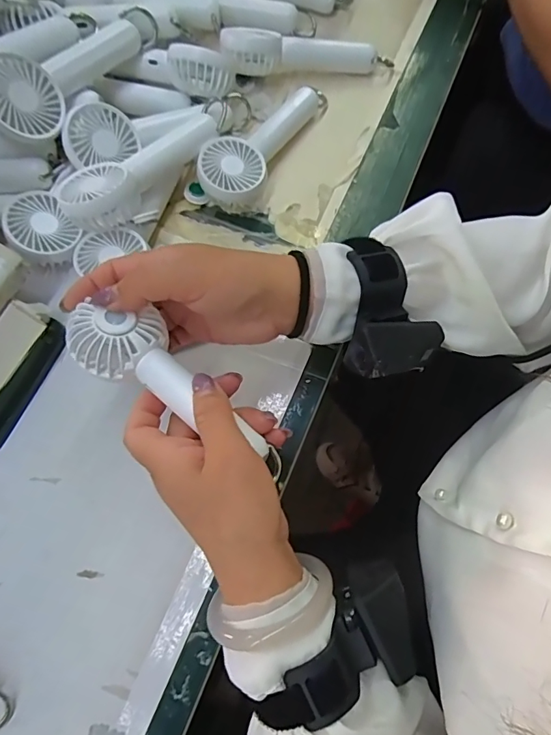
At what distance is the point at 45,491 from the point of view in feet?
1.14

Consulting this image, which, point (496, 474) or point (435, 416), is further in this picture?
point (435, 416)

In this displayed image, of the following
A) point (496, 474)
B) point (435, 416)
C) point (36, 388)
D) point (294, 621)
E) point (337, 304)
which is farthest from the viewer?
point (435, 416)

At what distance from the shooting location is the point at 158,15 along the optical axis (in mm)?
431

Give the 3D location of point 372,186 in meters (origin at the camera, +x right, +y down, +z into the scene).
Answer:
(0.093, -0.166, 0.421)

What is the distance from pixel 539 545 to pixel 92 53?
490 millimetres

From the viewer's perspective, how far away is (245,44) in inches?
17.11

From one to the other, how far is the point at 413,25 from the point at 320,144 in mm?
180

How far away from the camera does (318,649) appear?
22.1cm

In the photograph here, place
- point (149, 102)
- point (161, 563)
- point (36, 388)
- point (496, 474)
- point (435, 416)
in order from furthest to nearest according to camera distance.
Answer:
point (435, 416) > point (149, 102) > point (36, 388) > point (161, 563) > point (496, 474)

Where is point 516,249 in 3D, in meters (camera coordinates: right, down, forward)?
(0.169, -0.081, 0.301)

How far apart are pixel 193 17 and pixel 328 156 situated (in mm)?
177

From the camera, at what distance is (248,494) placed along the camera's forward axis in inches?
8.88

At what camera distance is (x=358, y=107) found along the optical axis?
1.493 ft

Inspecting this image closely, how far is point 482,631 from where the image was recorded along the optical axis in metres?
0.20

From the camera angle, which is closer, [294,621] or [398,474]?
[294,621]

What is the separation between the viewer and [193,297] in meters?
0.28

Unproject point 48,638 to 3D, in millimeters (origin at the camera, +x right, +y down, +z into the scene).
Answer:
(-153, 187, 309)

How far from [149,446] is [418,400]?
37.6cm

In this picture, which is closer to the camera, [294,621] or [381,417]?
[294,621]

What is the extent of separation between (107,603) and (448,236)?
0.34 m

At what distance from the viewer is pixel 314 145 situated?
44.3cm

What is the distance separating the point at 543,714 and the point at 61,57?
53.3 centimetres
